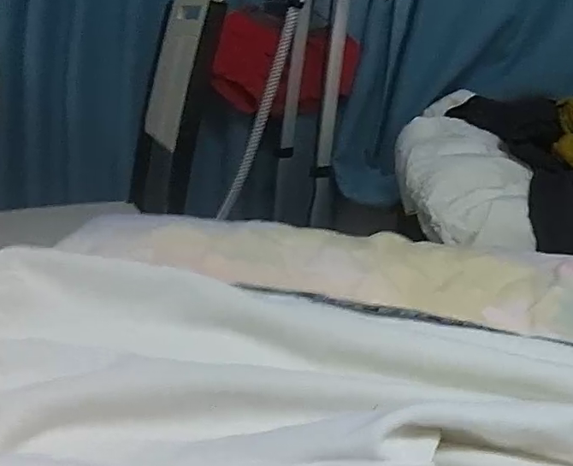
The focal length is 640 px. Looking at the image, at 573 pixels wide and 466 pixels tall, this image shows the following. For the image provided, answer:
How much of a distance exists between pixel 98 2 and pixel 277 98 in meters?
0.62

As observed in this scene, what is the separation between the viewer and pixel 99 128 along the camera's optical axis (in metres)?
1.81

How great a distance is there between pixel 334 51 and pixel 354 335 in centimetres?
105.7

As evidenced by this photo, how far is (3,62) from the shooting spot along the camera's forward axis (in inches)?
69.95

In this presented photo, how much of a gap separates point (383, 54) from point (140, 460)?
145.0 centimetres

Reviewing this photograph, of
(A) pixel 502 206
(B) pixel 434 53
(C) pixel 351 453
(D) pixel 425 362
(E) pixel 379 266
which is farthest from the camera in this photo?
(B) pixel 434 53

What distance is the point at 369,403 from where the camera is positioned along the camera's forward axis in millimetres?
411

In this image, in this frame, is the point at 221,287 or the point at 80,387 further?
the point at 221,287

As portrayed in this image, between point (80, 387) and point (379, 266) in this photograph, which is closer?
point (80, 387)

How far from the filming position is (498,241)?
1.15m

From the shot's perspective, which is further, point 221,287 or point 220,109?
point 220,109

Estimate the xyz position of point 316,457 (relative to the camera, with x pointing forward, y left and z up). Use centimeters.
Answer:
(34.4, -1.4, -12.5)

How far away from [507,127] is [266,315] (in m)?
1.12

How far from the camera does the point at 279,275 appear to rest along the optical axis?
0.62 metres

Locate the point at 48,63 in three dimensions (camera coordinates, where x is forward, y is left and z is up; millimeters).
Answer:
(1774, 720, 514)

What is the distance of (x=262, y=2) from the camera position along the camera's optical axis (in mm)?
1636

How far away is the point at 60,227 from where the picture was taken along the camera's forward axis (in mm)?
1442

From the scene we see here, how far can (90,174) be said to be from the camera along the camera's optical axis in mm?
1859

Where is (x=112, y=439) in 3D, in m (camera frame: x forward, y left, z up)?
(0.360, 0.108, -0.116)

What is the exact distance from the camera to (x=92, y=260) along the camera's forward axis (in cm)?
49.6

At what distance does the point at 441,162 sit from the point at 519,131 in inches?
9.14

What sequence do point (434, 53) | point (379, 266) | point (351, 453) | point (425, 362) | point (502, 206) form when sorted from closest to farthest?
1. point (351, 453)
2. point (425, 362)
3. point (379, 266)
4. point (502, 206)
5. point (434, 53)

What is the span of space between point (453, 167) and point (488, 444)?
977 millimetres
